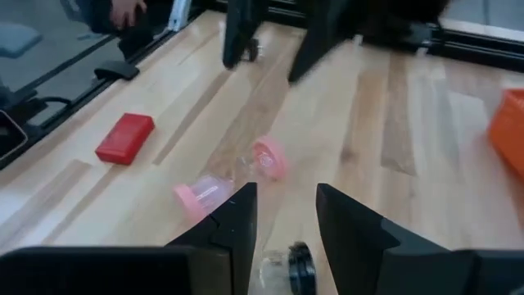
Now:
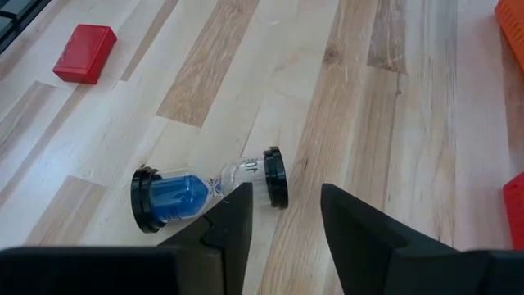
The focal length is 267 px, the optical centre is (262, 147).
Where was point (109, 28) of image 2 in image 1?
[150, 117]
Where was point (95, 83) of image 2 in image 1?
[129, 164]
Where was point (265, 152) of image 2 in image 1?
[291, 247]
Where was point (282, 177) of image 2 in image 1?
[312, 273]
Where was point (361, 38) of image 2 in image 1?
[373, 142]
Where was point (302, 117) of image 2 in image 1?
hidden
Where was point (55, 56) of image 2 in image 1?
[99, 139]
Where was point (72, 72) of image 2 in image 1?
[111, 154]
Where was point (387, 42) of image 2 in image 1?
[397, 147]
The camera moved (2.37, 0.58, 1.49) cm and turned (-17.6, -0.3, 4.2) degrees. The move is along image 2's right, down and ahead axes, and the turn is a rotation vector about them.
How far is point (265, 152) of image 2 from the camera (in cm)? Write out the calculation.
Match in image 1: (291, 247)
Lens distortion: small
With the camera's turn undone = (291, 247) rotated by (17.6, 0.3, -4.2) degrees = (295, 159)
Shift in x = 295 − 265 = 30 px
Pixels from centre = 295 − 262 = 33 px
Depth = (focal length × move right − pixels from centre × move ahead) ÷ shift = (267 × 2.37 − 33 × 1.49) ÷ 30 = (632.79 − 49.17) ÷ 30 = 583.62 ÷ 30 = 19.5 cm
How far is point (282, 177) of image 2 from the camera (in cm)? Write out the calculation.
Match in image 1: (312, 273)
Lens distortion: small
With the camera's turn undone = (312, 273) rotated by (17.6, 0.3, -4.2) degrees = (315, 179)
Shift in x = 315 − 282 = 33 px
Pixels from centre = 315 − 262 = 53 px
Depth = (focal length × move right − pixels from centre × move ahead) ÷ shift = (267 × 2.37 − 53 × 1.49) ÷ 33 = (632.79 − 78.97) ÷ 33 = 553.82 ÷ 33 = 16.8 cm
